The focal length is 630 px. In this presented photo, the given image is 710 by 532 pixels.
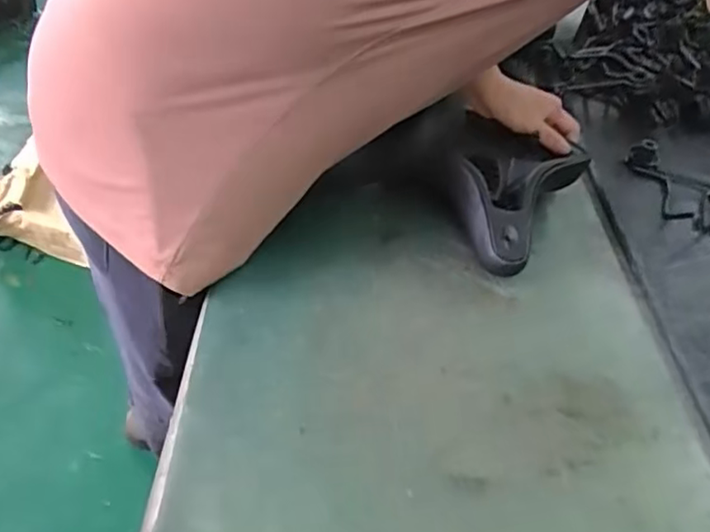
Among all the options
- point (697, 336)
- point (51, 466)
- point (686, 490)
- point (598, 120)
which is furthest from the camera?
point (51, 466)

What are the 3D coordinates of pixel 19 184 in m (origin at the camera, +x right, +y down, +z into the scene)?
(-0.761, -0.185, 1.361)

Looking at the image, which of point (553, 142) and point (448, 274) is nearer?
point (448, 274)

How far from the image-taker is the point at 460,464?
54.0 centimetres

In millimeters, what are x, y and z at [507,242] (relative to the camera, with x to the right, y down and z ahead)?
(156, -24, 672)

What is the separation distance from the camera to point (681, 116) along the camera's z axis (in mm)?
951

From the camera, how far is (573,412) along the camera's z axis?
59.8 centimetres

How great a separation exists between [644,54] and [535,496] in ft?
2.640

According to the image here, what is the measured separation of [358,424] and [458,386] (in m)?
0.103

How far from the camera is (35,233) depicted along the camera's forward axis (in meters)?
1.402

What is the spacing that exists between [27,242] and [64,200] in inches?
37.59

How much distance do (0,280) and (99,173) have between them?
3.467 feet

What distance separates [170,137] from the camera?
0.534 meters

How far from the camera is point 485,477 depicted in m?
0.540

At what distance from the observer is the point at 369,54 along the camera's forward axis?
0.526 meters

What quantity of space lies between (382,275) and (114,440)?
2.701 ft

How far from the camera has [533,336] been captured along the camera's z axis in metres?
0.661

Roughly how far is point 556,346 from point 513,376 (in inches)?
2.90

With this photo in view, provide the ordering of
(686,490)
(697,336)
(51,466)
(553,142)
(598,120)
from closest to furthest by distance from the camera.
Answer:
(686,490) → (697,336) → (553,142) → (598,120) → (51,466)

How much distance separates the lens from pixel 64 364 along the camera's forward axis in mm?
1312

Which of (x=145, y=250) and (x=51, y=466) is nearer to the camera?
(x=145, y=250)

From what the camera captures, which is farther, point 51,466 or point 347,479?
point 51,466

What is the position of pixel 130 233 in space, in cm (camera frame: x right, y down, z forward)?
(-21.1, -3.1, 57.3)
